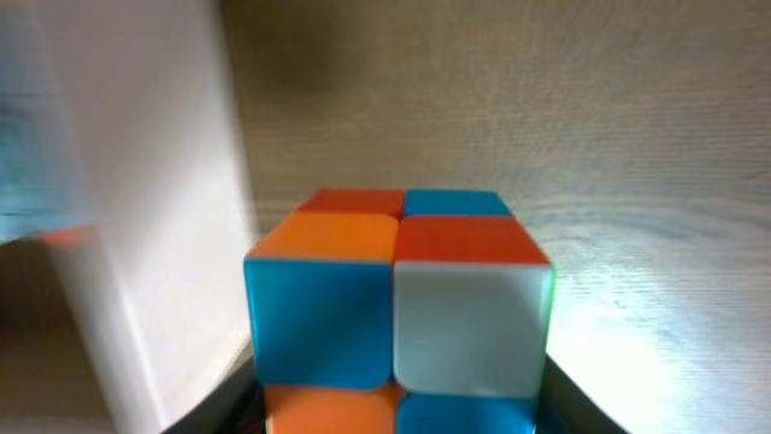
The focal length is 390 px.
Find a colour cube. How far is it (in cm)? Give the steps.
Pixel: (400, 277)
Opposite edges: (249, 311), (549, 311)
Apparent span = 549 − 249 = 300 px
Real span ≈ 5.1 cm
Distance from the camera = focal length × real span ÷ apparent span = 390 × 5.1 ÷ 300 = 6.6 cm
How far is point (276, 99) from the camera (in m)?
0.198
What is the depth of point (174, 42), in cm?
15.9
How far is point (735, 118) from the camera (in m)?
0.180
